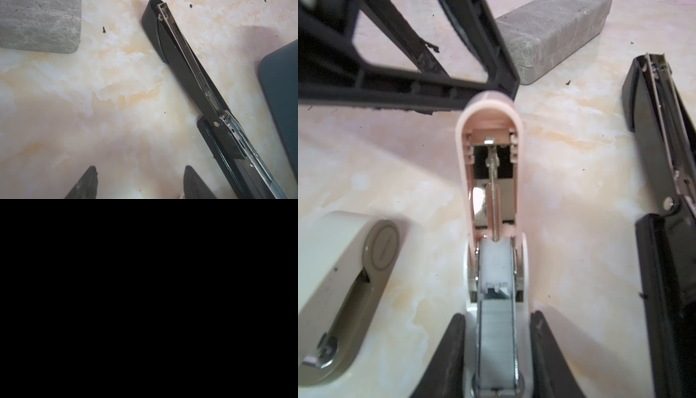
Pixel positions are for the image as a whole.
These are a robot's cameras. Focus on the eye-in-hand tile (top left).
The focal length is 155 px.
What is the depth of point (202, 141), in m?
0.178
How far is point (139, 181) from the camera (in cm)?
13.9
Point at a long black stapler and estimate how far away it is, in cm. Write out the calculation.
Location: (187, 62)
Edge pixels: (199, 130), (230, 110)
Span in pixels = √((230 − 199)² + (130 − 110)²) = 37 px
Actual span ≈ 3.9 cm
Depth = focal length × actual span ÷ span in pixels = 155 × 3.9 ÷ 37 = 16.3 cm
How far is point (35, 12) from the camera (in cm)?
10.8
